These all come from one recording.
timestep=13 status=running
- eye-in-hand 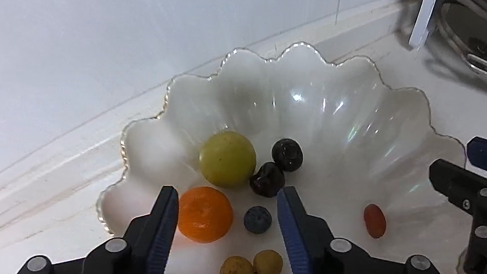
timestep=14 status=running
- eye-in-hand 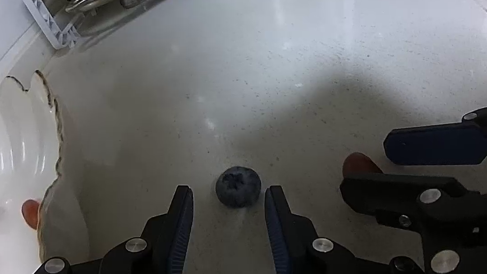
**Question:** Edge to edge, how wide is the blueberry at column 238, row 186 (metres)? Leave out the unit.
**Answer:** 0.023

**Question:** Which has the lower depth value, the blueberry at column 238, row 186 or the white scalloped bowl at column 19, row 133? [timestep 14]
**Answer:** blueberry

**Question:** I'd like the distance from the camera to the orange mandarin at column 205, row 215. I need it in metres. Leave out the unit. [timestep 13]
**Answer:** 0.198

